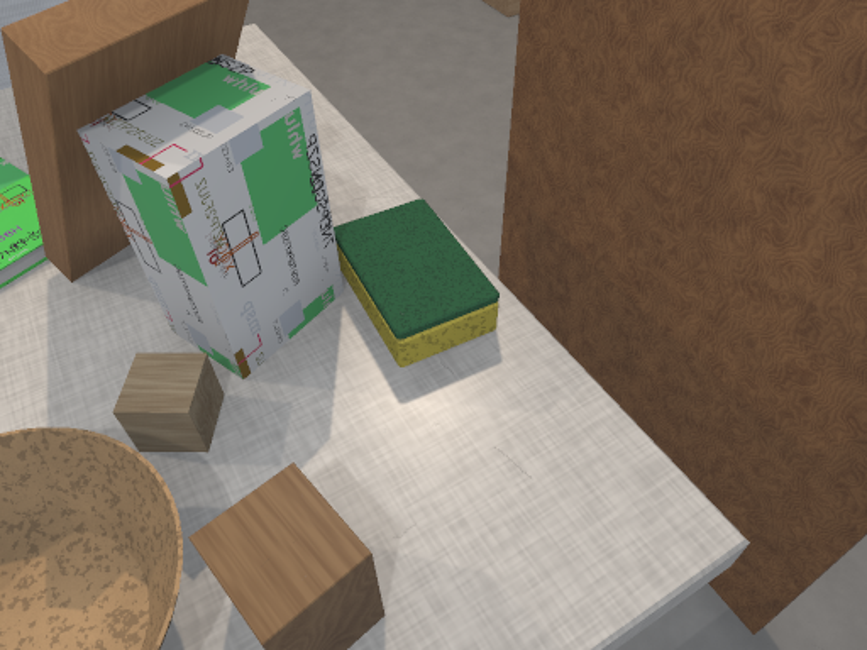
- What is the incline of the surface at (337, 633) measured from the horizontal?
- 90°
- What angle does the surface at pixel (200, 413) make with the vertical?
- 0°
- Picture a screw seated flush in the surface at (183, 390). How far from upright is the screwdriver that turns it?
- 1°
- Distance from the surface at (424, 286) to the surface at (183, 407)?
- 13 cm
